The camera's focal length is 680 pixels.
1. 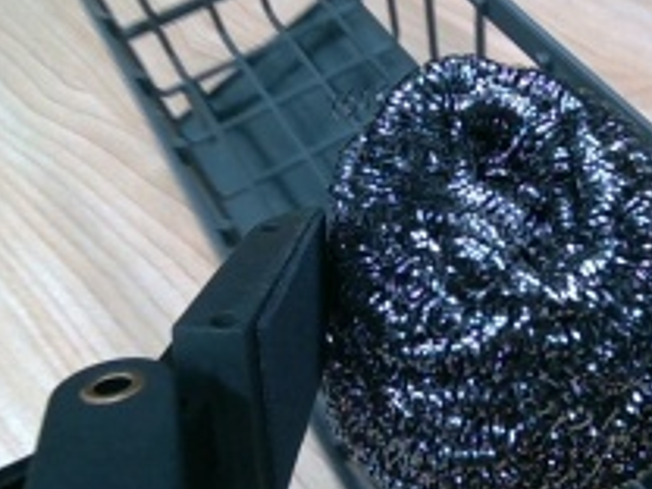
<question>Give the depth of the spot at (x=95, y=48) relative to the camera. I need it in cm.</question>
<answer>34.5 cm.</answer>
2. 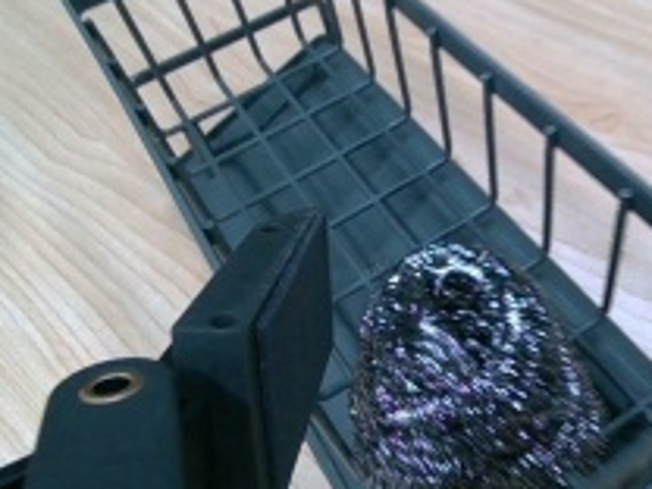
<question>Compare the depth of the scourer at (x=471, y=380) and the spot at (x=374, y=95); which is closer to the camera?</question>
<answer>The scourer at (x=471, y=380).</answer>
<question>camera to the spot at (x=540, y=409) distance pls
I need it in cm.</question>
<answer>12.9 cm.</answer>
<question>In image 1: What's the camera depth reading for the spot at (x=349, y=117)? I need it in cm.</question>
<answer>25.0 cm.</answer>
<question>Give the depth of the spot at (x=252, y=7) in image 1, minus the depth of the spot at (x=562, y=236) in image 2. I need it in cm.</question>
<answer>8.0 cm.</answer>
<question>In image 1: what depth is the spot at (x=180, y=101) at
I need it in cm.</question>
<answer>28.9 cm.</answer>
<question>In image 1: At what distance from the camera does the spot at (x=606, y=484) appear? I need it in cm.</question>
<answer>7.9 cm.</answer>
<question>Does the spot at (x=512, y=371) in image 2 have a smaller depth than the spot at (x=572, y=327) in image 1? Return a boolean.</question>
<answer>False</answer>
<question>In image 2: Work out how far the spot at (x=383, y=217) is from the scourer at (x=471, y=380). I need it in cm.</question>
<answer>12.9 cm.</answer>
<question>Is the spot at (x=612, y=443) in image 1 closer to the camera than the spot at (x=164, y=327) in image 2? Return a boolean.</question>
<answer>True</answer>
